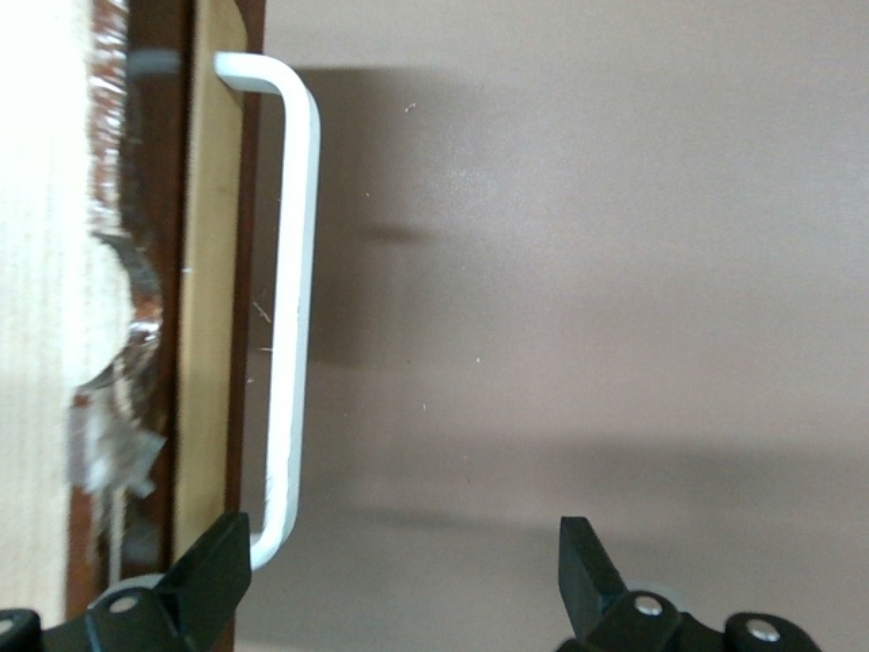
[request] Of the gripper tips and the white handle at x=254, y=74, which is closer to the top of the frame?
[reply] the white handle at x=254, y=74
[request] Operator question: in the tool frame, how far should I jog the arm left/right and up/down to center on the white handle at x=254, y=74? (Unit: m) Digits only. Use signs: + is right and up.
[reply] (-0.046, 0.141)
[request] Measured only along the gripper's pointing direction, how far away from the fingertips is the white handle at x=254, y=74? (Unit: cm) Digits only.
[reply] 0.9
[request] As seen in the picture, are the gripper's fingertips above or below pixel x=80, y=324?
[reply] below
